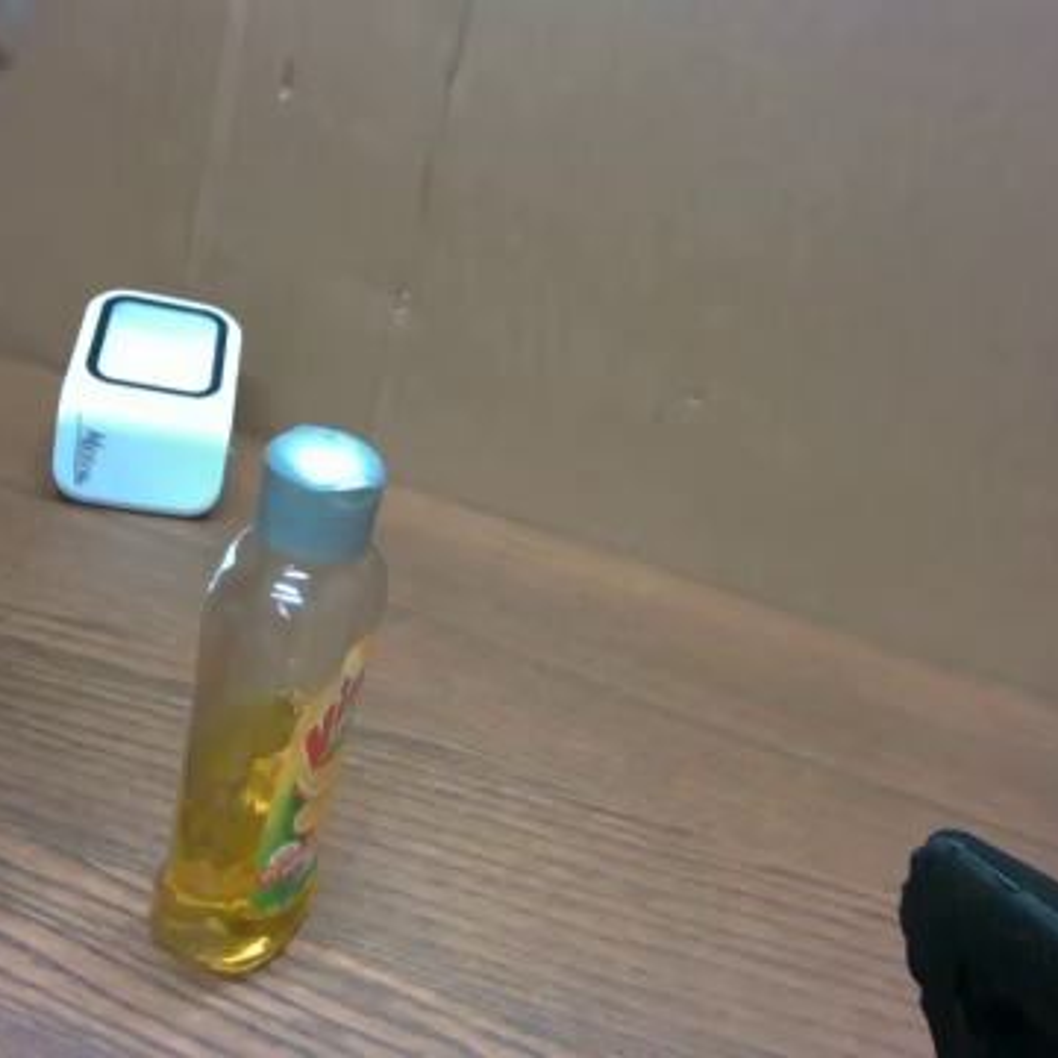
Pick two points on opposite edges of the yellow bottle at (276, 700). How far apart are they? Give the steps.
True size ≈ 4.1 cm
Edge pixels: (199, 682), (348, 718)
Size in pixels = sqrt((348 - 199)^2 + (718 - 682)^2) = 153 px
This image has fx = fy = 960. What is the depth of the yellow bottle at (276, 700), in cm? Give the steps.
Depth = focal length * true size / size in pixels = 960 * 4.1 / 153 = 25.7 cm
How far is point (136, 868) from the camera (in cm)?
31.3
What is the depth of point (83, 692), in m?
0.383
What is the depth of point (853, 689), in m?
0.552
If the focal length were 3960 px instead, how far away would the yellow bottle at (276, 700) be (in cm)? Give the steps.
Depth = focal length * true size / size in pixels = 3960 * 4.1 / 153 = 106.1 cm
